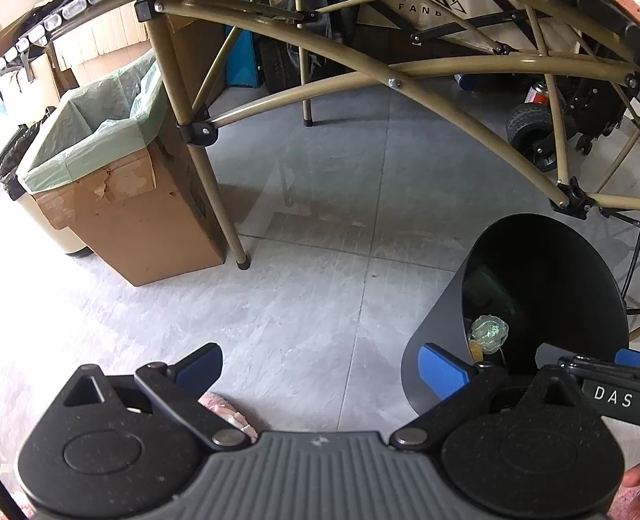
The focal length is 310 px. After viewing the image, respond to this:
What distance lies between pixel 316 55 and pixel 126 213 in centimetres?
53.9

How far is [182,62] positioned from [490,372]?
87.7cm

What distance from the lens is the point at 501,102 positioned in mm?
835

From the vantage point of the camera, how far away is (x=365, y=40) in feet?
3.384

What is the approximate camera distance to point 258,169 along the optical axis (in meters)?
0.686

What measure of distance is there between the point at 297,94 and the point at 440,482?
27.2 centimetres

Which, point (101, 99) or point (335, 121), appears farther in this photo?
point (335, 121)

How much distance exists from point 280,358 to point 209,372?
38.4 centimetres

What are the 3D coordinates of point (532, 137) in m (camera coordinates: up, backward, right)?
(0.310, -0.603, 0.529)

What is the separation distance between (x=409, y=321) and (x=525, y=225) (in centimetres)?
27.6

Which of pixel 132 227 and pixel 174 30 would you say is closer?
pixel 132 227

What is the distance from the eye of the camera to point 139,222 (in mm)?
404

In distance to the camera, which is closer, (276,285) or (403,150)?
(276,285)

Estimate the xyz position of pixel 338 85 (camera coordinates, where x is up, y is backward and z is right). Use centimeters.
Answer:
(14.1, -22.3, 1.4)

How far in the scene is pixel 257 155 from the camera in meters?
0.710

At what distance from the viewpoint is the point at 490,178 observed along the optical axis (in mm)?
658

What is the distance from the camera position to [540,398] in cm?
6.3

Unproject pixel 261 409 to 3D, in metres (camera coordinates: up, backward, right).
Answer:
(-0.233, -0.443, -0.092)

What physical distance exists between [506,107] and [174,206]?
103.0 centimetres

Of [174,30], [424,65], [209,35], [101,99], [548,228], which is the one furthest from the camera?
[209,35]

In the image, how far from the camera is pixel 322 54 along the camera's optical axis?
0.621 ft

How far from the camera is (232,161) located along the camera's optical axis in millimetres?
705

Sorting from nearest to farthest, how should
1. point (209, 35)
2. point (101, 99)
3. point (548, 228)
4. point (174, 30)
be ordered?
point (548, 228) → point (101, 99) → point (174, 30) → point (209, 35)
